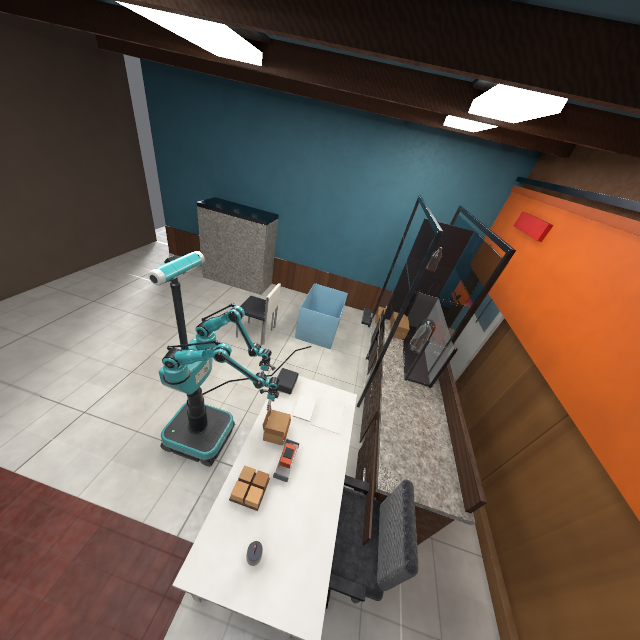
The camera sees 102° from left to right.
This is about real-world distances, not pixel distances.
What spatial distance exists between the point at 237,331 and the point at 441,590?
11.467ft

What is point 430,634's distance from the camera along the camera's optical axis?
6.125ft

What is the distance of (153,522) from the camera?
6.756 feet

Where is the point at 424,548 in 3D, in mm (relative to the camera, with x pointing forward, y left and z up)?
(2271, -926, -2025)

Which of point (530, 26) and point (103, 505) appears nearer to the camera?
point (530, 26)

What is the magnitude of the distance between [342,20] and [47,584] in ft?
11.808

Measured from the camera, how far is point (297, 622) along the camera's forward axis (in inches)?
51.43

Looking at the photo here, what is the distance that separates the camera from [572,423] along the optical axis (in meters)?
1.930

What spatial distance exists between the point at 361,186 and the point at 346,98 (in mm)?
1220

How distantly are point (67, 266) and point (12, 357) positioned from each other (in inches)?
78.98

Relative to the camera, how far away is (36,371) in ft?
9.438

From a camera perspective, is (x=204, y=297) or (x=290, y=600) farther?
(x=204, y=297)

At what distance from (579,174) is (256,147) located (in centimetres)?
418.1

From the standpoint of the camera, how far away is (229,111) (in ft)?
12.970

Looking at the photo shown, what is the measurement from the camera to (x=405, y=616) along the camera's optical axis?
1.915 metres

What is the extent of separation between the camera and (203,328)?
1.948 metres

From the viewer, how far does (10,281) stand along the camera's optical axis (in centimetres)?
363.6

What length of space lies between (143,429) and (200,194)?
13.438 ft

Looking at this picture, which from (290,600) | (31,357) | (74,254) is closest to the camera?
(290,600)

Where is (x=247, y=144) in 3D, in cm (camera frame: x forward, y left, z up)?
(414.1, 117.1, 283.6)

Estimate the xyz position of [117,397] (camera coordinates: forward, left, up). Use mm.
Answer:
(2820, 2228, -853)

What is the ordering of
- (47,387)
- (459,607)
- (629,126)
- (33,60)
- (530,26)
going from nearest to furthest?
(530,26), (629,126), (459,607), (47,387), (33,60)

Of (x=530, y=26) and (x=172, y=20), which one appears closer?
(x=530, y=26)
